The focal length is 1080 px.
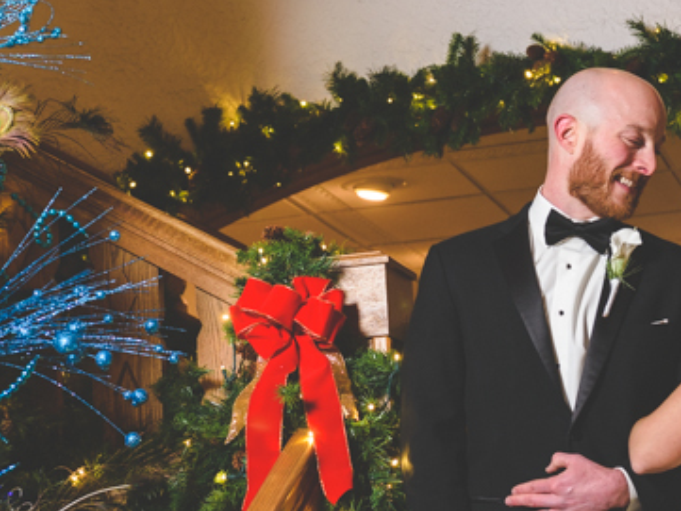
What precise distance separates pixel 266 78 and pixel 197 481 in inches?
94.1

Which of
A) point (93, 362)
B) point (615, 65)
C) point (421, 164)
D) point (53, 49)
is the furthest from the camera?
point (421, 164)

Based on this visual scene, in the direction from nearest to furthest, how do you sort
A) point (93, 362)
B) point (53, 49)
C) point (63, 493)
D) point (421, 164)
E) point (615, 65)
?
1. point (63, 493)
2. point (93, 362)
3. point (615, 65)
4. point (53, 49)
5. point (421, 164)

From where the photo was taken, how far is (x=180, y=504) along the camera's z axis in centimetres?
221

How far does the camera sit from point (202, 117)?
169 inches

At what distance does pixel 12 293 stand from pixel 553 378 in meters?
1.12

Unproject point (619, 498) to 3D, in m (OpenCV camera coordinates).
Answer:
(0.44, 0.39, 1.71)

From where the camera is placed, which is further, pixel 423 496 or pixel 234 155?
pixel 234 155

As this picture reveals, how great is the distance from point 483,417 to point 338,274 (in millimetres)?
527

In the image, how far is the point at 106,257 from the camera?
2586 millimetres

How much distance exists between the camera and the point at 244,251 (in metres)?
2.29

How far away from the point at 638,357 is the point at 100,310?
48.5 inches

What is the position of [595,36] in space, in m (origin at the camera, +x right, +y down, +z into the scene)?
(0.93, -0.80, 4.00)

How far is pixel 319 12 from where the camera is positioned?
14.0ft

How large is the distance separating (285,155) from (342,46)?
0.49 m

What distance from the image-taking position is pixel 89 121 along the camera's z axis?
224cm

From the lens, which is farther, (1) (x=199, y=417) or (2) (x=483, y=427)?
(1) (x=199, y=417)

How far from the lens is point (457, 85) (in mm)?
3859

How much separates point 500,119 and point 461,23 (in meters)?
0.50

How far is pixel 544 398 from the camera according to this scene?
1801mm

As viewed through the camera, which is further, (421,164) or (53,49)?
(421,164)

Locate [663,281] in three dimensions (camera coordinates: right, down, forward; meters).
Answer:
(0.56, 0.05, 1.88)

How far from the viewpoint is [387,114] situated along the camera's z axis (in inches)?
154
